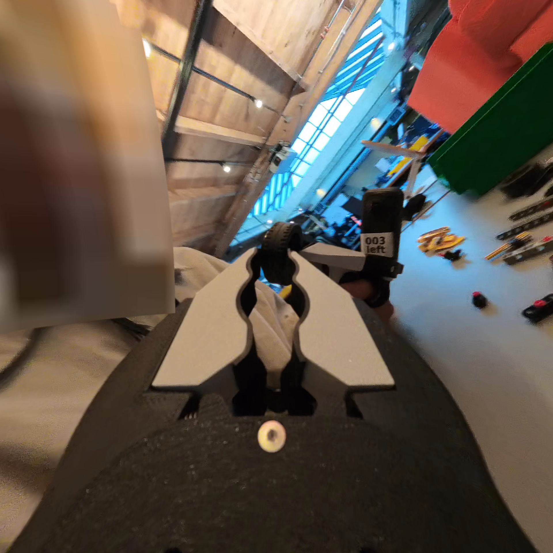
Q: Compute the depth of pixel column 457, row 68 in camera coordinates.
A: Close to 52.5 cm.
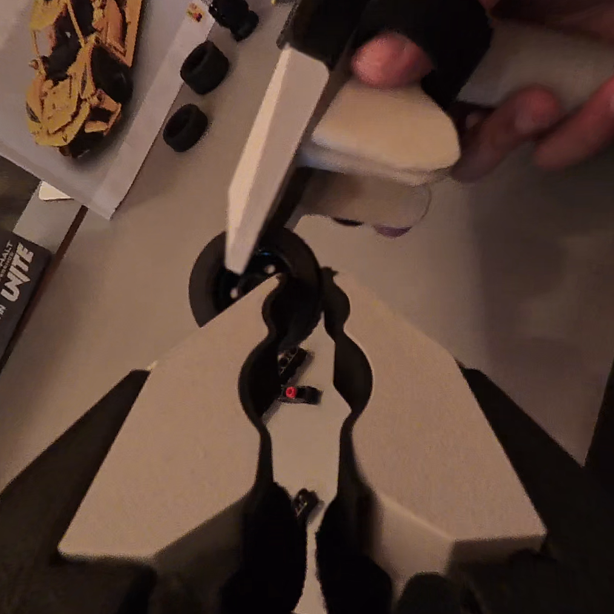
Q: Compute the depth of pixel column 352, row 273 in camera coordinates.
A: Close to 27.3 cm.
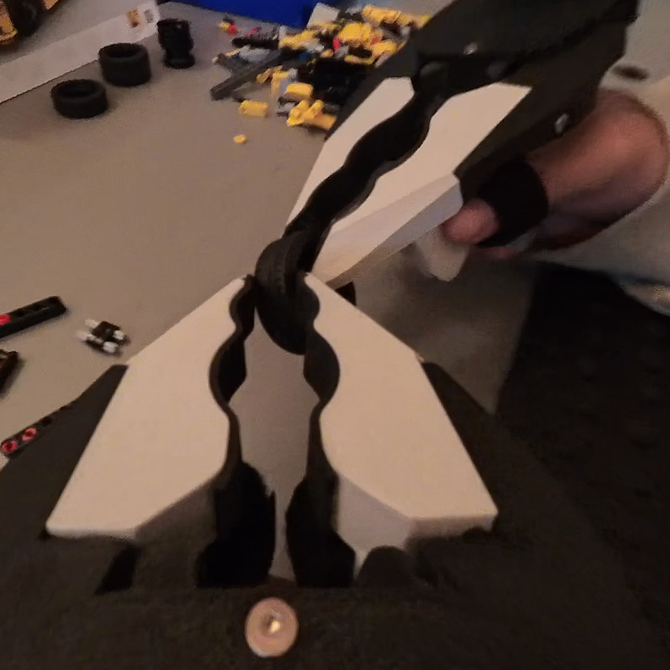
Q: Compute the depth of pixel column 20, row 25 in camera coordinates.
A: Close to 32.5 cm.
